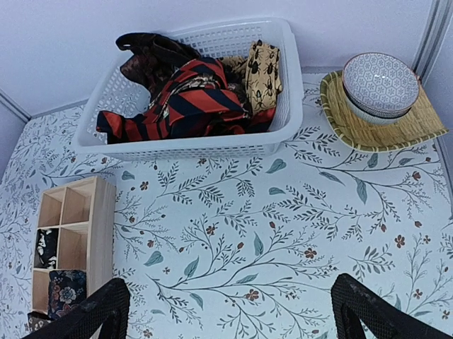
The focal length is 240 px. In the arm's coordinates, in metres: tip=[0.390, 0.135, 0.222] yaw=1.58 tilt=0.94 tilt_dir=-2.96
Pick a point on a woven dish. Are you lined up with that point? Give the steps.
Woven dish: at (420, 125)
Spot straight below the gripper: (270, 285)
Gap right in the image ≈ 0.268 m
Gap up in the image ≈ 0.193 m
Image right, in the arm's axes = (cos(yaw), sin(yaw)) = (cos(1.58), sin(1.58)) = (-0.009, 1.000)
Image up, in the arm's axes = (-sin(yaw), cos(yaw)) = (-1.000, -0.009)
Move = gap right × image right + gap up × image up = 0.268 × (-0.009, 1.000) + 0.193 × (-1.000, -0.009) = (-0.195, 0.266) m
Target = tip + move = (0.390, 0.135) + (-0.195, 0.266) = (0.195, 0.401) m
Length of the move = √((-0.195)² + 0.266²) = 0.330 m
Lined up (within 0.02 m)? 0.330 ≥ 0.02, so no
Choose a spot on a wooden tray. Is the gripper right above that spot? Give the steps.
Wooden tray: at (78, 208)
Spot straight below the gripper: (270, 285)
Gap right in the image ≈ -0.331 m
Gap up in the image ≈ 0.121 m
Image right, in the arm's axes = (cos(yaw), sin(yaw)) = (cos(1.58), sin(1.58)) = (-0.009, 1.000)
Image up, in the arm's axes = (-sin(yaw), cos(yaw)) = (-1.000, -0.009)
Move = gap right × image right + gap up × image up = -0.331 × (-0.009, 1.000) + 0.121 × (-1.000, -0.009) = (-0.118, -0.332) m
Target = tip + move = (0.390, 0.135) + (-0.118, -0.332) = (0.272, -0.197) m
Length of the move = √((-0.118)² + (-0.332)²) = 0.352 m
Lined up (within 0.02 m)? 0.352 ≥ 0.02, so no
